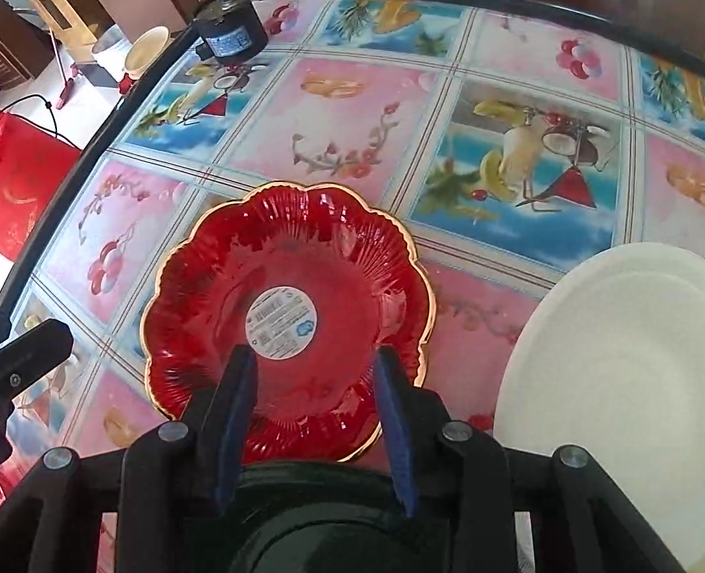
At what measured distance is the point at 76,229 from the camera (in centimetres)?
29.5

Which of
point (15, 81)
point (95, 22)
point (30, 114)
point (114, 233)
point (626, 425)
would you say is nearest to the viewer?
point (626, 425)

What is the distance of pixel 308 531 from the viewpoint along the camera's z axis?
175 mm

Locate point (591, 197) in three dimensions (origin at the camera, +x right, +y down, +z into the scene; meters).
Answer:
(0.149, -0.051, 0.211)

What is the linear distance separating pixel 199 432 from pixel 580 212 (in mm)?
228

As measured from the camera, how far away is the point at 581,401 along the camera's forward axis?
17.5cm

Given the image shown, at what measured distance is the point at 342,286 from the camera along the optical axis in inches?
8.80

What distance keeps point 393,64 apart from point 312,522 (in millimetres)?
317

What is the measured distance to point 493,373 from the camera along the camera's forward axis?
191mm

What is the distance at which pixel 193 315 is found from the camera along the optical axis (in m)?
0.228

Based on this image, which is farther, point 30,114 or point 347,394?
point 30,114

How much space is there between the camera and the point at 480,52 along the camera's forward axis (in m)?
0.267

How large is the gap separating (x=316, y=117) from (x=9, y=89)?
4216 millimetres

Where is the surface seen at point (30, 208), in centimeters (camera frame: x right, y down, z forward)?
(-51.3, -11.5, 47.5)

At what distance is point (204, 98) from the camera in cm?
31.7

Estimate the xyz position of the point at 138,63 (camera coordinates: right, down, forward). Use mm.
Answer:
(-502, -527, 739)

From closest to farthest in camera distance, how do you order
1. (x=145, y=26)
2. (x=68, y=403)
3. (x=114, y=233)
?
(x=68, y=403) < (x=114, y=233) < (x=145, y=26)

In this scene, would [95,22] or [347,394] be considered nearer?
[347,394]

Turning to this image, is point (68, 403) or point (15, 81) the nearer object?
point (68, 403)

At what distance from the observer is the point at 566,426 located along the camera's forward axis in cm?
17.3

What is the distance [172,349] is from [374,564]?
163 millimetres

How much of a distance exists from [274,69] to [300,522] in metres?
0.341

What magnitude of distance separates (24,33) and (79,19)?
71.59 inches
